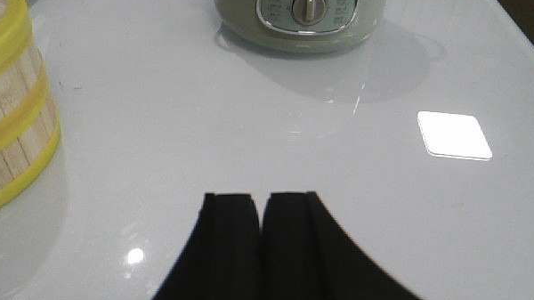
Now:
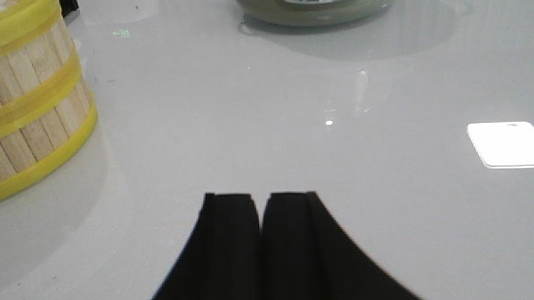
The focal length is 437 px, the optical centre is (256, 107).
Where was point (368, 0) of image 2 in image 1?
[348, 36]
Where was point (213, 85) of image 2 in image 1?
[184, 109]
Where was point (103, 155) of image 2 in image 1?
[65, 185]
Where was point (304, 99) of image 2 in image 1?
[274, 142]
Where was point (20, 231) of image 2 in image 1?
out of view
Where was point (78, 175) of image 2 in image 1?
[38, 208]
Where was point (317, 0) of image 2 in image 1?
[297, 32]
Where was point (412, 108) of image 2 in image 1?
[375, 168]
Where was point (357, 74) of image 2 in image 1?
[327, 117]
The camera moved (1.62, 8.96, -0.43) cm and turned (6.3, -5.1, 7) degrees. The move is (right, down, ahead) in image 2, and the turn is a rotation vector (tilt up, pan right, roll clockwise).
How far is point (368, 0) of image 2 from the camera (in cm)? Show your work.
Same point in image 1: (348, 36)
Lens distortion: small
Corrected for the turn = (348, 36) rotated by (-6.3, 5.1, -7) degrees = (381, 70)
Shift in y = 70 - 0 = 70 px
Pixels from centre = 70 - 107 = -37 px
Depth = (focal length × move down - pixels from centre × move ahead) / shift = (437 × 8.96 - (-37) × (-0.43)) / 70 = (3915.52 - 15.91) / 70 = 3899.61 / 70 = 55.7 cm
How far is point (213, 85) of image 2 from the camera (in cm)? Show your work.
Same point in image 1: (184, 109)
Lens distortion: small
Corrected for the turn = (184, 109) rotated by (-6.3, 5.1, -7) degrees = (227, 163)
Shift in y = 163 - 85 = 78 px
Pixels from centre = 163 - 107 = 56 px
Depth = (focal length × move down - pixels from centre × move ahead) / shift = (437 × 8.96 - 56 × (-0.43)) / 78 = (3915.52 - (-24.08)) / 78 = 3939.6 / 78 = 50.5 cm
